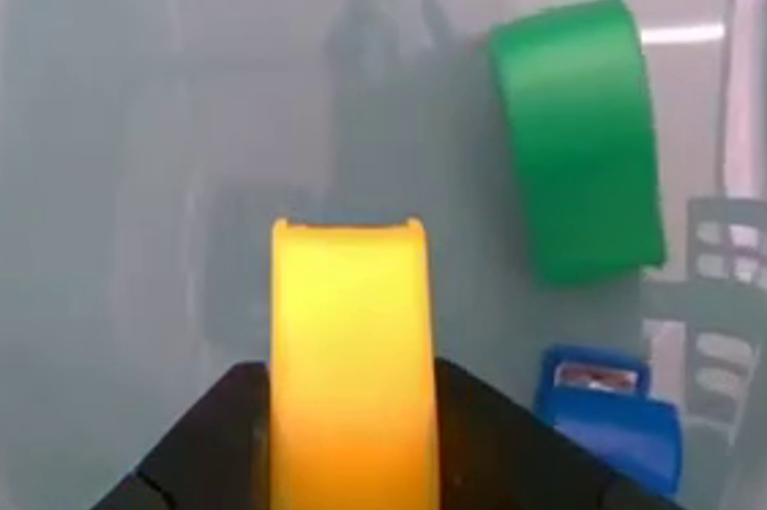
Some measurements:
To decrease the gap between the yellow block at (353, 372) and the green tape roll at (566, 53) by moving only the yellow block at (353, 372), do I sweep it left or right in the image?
right
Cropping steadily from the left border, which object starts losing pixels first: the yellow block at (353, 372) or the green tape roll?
the yellow block
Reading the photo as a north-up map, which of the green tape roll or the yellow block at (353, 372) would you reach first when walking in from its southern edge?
the yellow block
